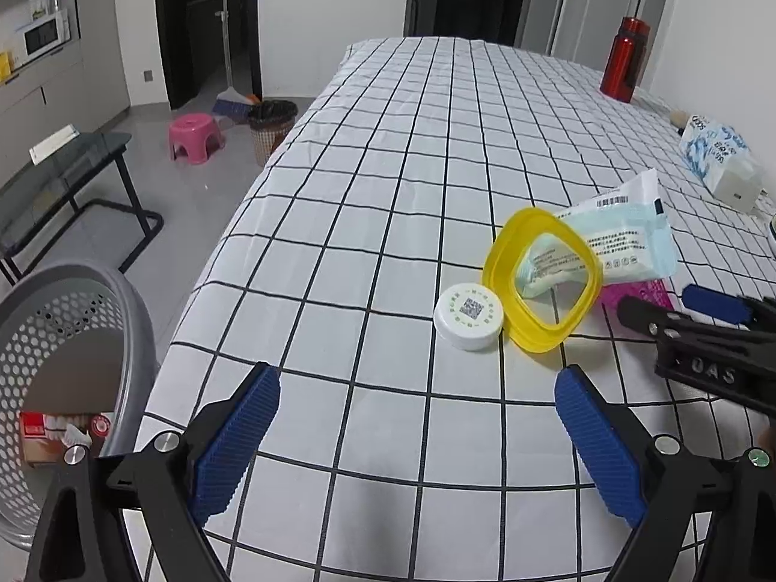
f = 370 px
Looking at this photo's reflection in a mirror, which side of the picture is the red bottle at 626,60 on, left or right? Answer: left
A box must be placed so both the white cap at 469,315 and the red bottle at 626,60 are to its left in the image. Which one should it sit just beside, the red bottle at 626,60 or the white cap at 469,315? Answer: the red bottle
